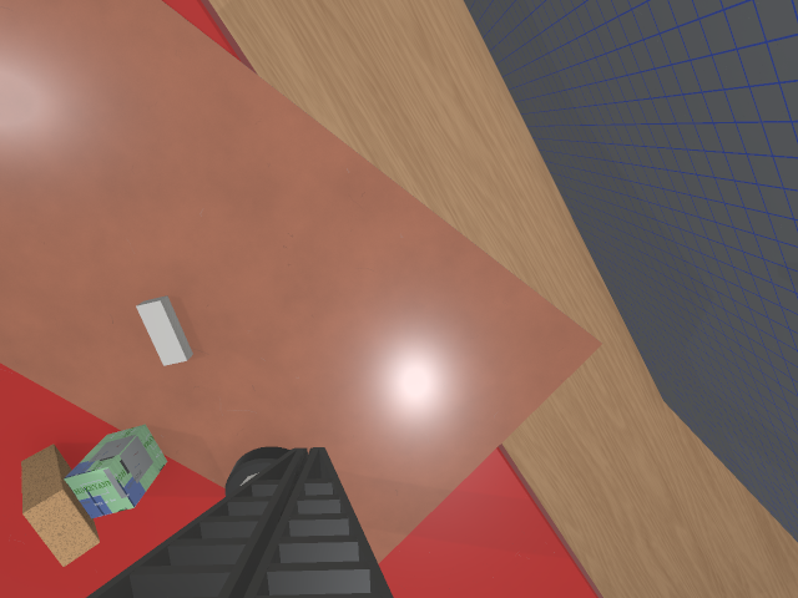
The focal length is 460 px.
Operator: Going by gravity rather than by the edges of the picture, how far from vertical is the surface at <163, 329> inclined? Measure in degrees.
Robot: 89
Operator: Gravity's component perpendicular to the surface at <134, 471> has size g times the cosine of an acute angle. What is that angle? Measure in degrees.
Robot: 90
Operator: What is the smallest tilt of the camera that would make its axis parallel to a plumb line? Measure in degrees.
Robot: 20
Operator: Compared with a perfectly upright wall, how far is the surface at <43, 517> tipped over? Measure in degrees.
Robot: 47
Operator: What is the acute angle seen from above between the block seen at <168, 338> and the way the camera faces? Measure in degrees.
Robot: 15
